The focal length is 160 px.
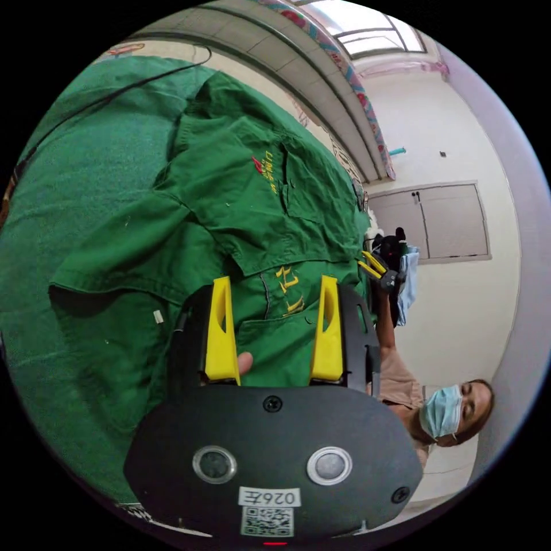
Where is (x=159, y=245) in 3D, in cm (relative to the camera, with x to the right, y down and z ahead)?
(-10.0, -3.0, 11.4)

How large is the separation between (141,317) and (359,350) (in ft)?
0.545

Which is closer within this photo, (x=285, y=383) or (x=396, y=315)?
(x=285, y=383)

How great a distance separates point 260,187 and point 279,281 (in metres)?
0.138

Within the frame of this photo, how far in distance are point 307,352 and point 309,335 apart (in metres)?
0.032

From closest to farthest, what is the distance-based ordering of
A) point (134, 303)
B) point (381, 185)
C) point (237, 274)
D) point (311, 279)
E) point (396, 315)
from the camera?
1. point (134, 303)
2. point (237, 274)
3. point (311, 279)
4. point (396, 315)
5. point (381, 185)

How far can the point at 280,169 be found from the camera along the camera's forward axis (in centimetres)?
24.9

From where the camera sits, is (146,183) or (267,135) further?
(267,135)

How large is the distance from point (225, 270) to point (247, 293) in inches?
1.50

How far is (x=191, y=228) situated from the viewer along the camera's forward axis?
0.141 metres

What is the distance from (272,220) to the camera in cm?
21.6

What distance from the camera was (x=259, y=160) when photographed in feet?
0.658

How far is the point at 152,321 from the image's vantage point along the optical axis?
0.119 m

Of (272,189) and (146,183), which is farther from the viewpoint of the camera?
(272,189)

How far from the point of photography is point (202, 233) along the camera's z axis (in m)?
0.149

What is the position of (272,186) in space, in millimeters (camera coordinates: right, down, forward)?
(-9, -147, 228)

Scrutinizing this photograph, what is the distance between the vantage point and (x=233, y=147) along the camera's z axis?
0.155 meters

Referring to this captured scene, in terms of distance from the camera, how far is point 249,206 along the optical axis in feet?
0.603

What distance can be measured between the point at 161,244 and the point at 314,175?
0.357 m

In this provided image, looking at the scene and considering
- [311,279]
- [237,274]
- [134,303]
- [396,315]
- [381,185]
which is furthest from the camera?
[381,185]

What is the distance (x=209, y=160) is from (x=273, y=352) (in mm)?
230

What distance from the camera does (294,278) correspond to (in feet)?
0.874

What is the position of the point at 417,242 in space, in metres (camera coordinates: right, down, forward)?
(1.903, -0.522, 1.662)
